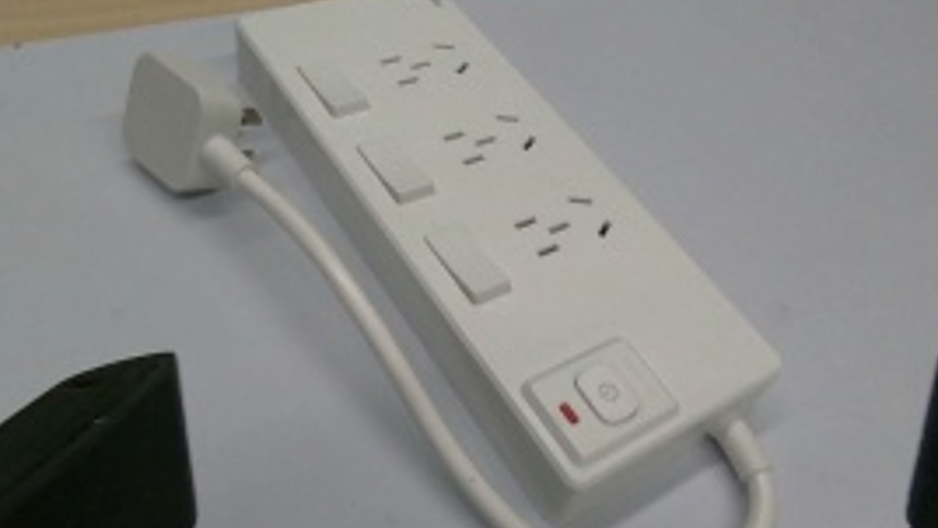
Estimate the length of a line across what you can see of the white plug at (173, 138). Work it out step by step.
Real size ≈ 4.0 cm
Opposite edges: (159, 185), (197, 65)
Size in the image = √((197 - 159)² + (185 - 65)²) = 126 px
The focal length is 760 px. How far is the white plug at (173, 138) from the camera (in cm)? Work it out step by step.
Distance from the camera = focal length × real size / size in the image = 760 × 4.0 / 126 = 24.1 cm
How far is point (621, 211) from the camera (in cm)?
25.6
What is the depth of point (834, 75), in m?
0.373
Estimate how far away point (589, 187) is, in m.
0.260
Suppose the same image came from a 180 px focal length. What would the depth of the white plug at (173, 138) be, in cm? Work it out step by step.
Distance from the camera = focal length × real size / size in the image = 180 × 4.0 / 126 = 5.7 cm
